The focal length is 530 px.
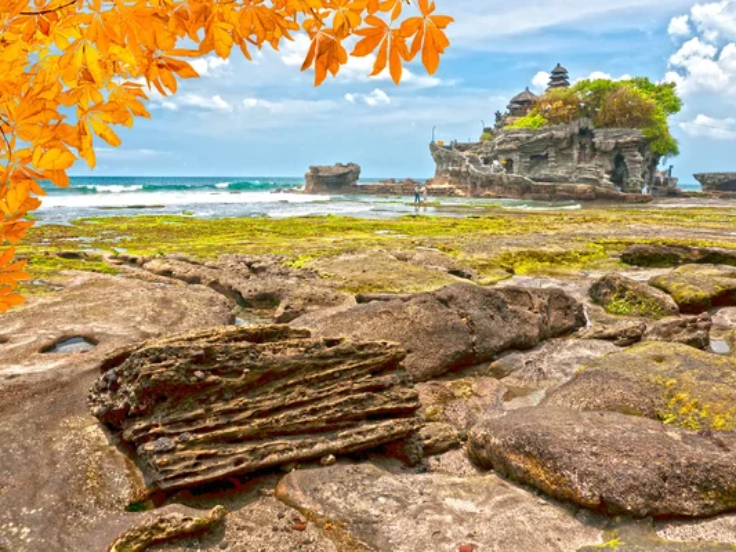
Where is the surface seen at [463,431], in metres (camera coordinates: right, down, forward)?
(1.18, 1.92, 6.48)

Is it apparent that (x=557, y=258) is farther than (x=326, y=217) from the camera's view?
No

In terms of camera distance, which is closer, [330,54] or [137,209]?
[330,54]

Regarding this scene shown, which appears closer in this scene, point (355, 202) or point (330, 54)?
point (330, 54)

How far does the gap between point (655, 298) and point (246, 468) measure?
986 cm

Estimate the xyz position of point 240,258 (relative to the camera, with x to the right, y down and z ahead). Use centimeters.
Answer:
(-427, -58, 1786)

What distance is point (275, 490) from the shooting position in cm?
491

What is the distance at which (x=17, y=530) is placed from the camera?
428cm

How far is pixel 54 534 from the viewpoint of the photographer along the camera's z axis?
168 inches

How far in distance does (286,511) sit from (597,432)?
293 centimetres

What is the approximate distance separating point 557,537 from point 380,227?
26.3m

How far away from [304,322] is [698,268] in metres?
11.0

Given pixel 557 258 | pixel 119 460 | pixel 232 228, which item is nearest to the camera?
pixel 119 460

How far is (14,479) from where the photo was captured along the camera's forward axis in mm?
4880

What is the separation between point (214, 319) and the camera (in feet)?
37.4

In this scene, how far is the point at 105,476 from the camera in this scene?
4.98 metres

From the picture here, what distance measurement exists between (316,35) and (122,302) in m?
11.8

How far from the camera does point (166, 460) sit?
4845mm

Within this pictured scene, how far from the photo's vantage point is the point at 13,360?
8.37 meters

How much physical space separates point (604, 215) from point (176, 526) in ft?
127

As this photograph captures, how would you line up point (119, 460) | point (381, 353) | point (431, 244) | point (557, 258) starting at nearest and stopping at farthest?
point (119, 460) → point (381, 353) → point (557, 258) → point (431, 244)

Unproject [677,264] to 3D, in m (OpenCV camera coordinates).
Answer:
(9.68, -0.37, 16.24)

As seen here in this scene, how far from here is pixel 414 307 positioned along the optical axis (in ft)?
29.5
